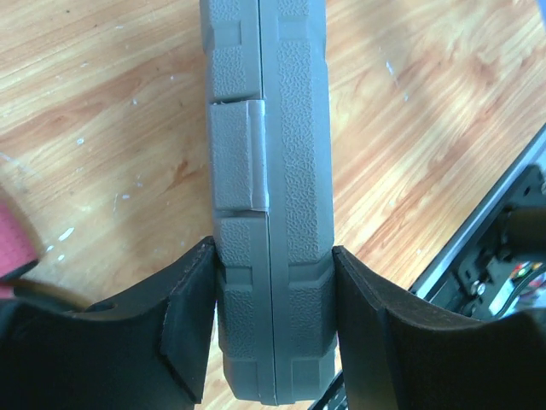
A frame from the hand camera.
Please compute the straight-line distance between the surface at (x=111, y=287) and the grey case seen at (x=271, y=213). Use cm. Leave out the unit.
13
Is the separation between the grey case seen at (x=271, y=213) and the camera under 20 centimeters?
yes
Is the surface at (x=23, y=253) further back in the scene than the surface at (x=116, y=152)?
no
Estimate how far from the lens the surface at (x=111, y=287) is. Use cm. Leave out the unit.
20
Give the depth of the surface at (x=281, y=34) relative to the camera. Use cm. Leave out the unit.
12
